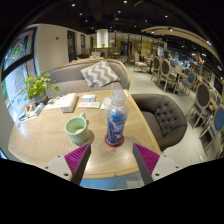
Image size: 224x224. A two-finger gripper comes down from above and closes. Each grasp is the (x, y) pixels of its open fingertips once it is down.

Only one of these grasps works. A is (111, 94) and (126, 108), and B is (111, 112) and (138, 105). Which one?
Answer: A

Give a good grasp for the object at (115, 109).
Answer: [[107, 102], [129, 103]]

